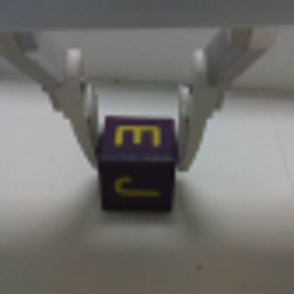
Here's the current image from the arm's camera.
Side to side, the width of the purple cube is about 32 mm.
